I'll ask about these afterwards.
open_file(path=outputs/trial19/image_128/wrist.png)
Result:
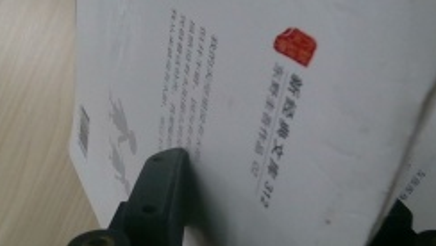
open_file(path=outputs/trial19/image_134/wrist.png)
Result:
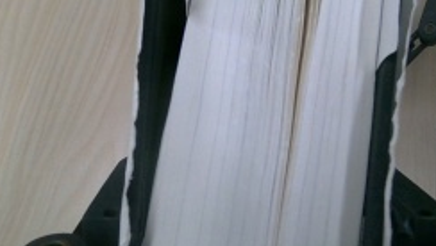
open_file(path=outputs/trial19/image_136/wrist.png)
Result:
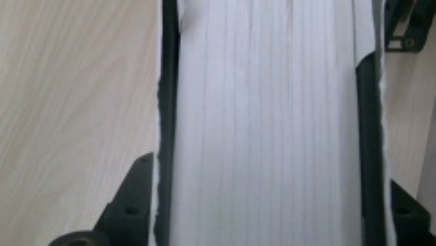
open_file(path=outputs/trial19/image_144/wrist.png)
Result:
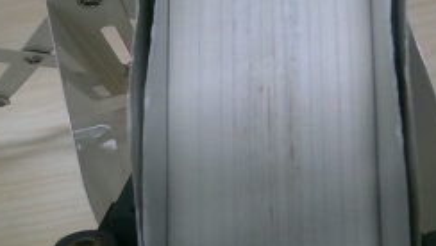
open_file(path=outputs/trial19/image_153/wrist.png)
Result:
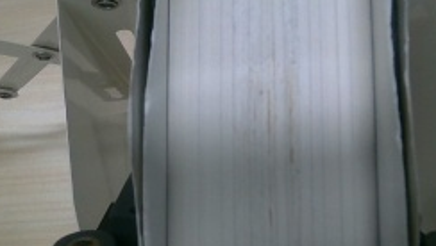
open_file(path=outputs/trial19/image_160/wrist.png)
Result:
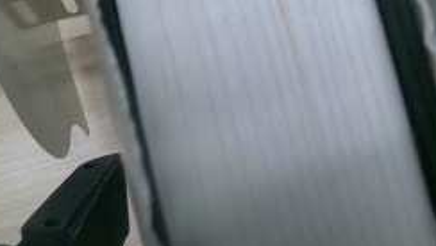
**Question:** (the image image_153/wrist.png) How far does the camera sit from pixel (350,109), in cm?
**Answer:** 6.8 centimetres.

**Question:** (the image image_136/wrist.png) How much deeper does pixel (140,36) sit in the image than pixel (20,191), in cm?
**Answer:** 4.4 centimetres.

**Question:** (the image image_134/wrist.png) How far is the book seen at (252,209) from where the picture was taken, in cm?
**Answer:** 7.2 centimetres.

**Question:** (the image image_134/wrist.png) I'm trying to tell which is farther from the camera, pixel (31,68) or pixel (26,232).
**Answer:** Pixel (31,68).

